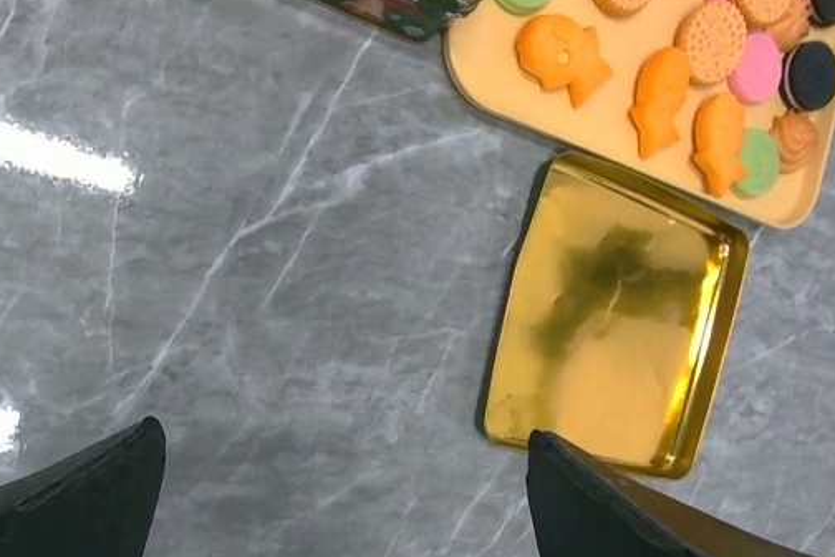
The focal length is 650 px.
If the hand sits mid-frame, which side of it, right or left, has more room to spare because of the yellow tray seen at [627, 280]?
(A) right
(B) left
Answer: B
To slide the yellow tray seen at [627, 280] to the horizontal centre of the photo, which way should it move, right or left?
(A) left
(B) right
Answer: A
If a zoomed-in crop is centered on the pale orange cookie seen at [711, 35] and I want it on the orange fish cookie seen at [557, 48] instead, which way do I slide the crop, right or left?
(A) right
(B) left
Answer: B
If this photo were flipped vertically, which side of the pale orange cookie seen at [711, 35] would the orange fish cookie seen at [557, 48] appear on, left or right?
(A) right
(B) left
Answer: B
